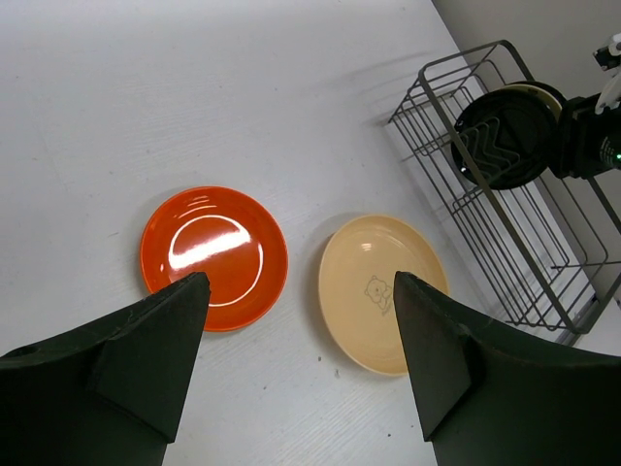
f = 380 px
Question: How much do the fingers need to go left or right to get in line with the orange-red plate @ 210,230? Use a full sentence.
Answer: Measured left/right from the fingertips, the orange-red plate @ 210,230 sits 10.4 centimetres to the left.

Question: How far would my fingertips travel in a straight line to get to the dish rack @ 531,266? Use a full sentence.
Answer: Right now, the dish rack is 43.1 centimetres from the gripper tips.

Question: In the approach direction, what's the distance between the fingertips and the orange-red plate @ 210,230? Use a full sentence.
Answer: The forward distance from the fingertips along the gripper's pointing direction to the orange-red plate @ 210,230 is 18.0 centimetres.

Question: is the tan plate @ 374,247 left of the jaws
(yes/no)
Answer: no

